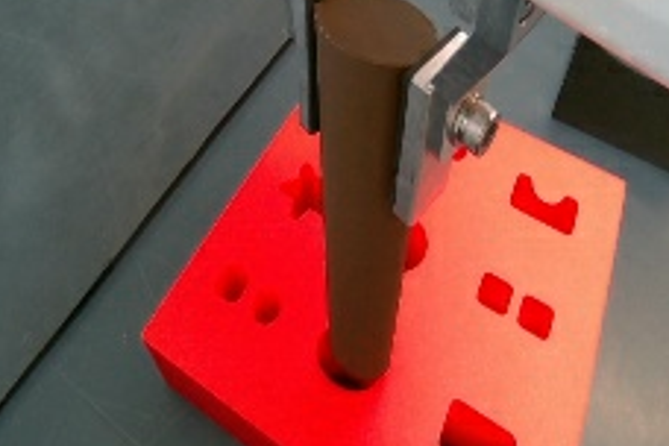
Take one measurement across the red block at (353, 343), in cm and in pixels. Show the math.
Physical size ≈ 24.1 cm
Edges: (161, 308), (588, 387)
Size in the image = √((588 - 161)² + (387 - 308)²) = 434 px
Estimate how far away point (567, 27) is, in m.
0.47
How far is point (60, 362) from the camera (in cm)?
30.5
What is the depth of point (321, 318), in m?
0.27
